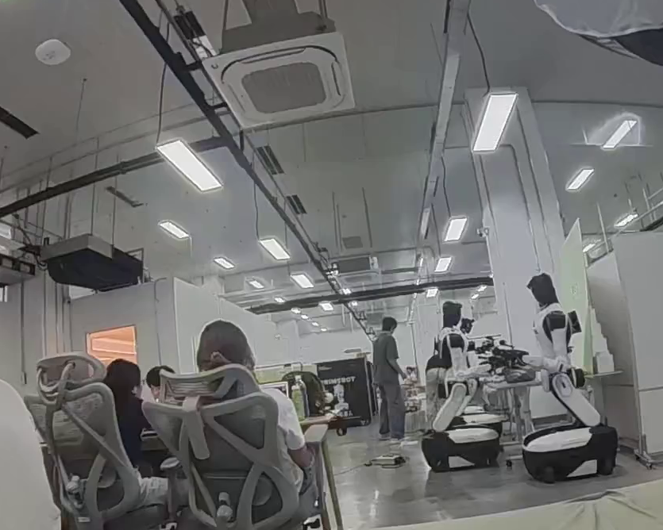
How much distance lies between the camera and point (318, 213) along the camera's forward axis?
863.4 centimetres

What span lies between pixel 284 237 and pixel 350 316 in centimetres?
188.8

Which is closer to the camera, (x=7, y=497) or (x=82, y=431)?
(x=7, y=497)

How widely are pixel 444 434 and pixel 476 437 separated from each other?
0.952 ft

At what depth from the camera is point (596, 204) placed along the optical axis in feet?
22.458

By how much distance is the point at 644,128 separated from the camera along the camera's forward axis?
6.457 meters

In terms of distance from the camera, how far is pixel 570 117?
21.807 ft

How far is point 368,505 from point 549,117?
6508 mm

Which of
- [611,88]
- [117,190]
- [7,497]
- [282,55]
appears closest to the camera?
[7,497]

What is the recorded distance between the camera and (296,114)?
391.3 centimetres

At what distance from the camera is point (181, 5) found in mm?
4519

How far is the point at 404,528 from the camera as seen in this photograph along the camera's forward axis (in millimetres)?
1071

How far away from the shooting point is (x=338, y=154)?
25.201 feet

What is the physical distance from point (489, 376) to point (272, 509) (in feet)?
9.419

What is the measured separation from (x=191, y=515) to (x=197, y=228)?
7.181 metres

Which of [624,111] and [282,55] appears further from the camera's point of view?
[624,111]

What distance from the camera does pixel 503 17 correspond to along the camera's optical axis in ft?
16.185

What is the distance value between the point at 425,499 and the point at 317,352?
522.6 centimetres

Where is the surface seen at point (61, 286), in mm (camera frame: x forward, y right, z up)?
(7211, -4786, -169)

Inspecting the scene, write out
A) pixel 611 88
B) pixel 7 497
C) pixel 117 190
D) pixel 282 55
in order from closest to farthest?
pixel 7 497 → pixel 282 55 → pixel 611 88 → pixel 117 190

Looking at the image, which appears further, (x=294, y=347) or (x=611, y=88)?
(x=294, y=347)

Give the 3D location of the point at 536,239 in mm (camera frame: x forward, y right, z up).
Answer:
(6068, 2893, 461)

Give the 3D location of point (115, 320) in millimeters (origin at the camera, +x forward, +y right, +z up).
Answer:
(7166, -3683, -795)
